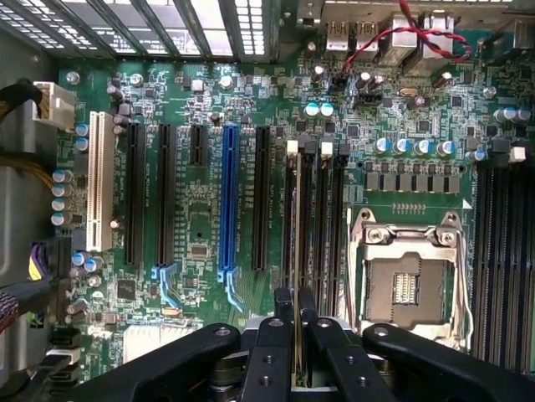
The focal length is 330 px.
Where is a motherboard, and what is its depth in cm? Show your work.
Location: (253, 176)
Opposite edges: (56, 222), (476, 191)
Span in the image = √((476 − 56)² + (222 − 191)²) = 421 px
Actual span ≈ 26.9 cm
Depth = focal length × actual span ÷ span in the image = 330 × 26.9 ÷ 421 = 21.1 cm
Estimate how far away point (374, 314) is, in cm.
21.1
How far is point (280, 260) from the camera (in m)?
0.21
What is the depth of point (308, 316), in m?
0.12
